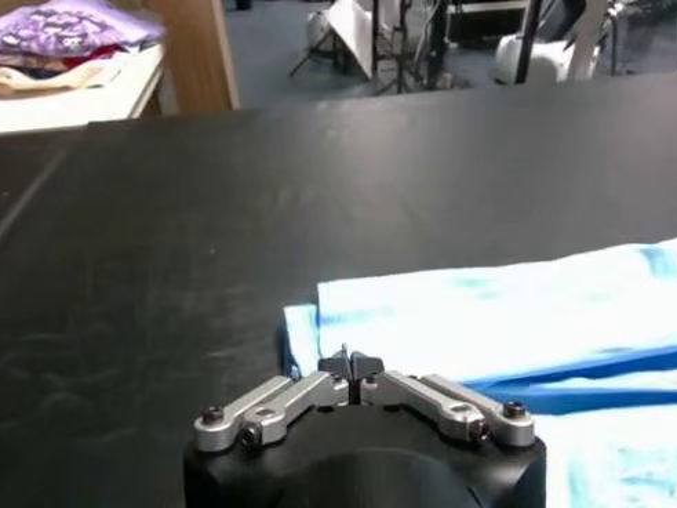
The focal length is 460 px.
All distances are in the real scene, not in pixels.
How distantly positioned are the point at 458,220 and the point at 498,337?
13.1 centimetres

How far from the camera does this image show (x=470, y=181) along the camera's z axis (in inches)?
16.61

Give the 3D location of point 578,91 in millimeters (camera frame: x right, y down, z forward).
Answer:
(308, -208, 583)

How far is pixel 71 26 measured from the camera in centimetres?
69.1

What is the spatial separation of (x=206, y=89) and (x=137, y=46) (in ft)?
0.708

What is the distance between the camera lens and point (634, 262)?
295 mm

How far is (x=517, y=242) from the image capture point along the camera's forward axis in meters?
0.350

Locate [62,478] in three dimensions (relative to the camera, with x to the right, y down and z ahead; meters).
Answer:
(-0.134, 0.108, 0.215)

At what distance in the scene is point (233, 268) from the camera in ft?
1.099

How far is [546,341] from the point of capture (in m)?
0.266

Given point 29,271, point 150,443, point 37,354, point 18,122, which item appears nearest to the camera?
point 150,443

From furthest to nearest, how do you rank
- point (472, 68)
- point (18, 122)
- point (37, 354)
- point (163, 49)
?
point (472, 68) → point (163, 49) → point (18, 122) → point (37, 354)

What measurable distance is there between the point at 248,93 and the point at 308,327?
304.9cm

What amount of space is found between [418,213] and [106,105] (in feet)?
1.621

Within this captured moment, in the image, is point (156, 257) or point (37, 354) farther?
point (156, 257)

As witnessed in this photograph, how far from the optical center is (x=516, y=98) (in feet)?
1.875

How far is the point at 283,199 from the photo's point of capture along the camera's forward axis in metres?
0.408

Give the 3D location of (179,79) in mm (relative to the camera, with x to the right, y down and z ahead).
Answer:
(-380, -416, 1073)

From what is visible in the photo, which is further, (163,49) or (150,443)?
(163,49)

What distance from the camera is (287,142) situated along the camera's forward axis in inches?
19.57

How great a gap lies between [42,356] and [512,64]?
3.104 meters

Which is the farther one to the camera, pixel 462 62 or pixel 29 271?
pixel 462 62

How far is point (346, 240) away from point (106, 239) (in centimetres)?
19.8
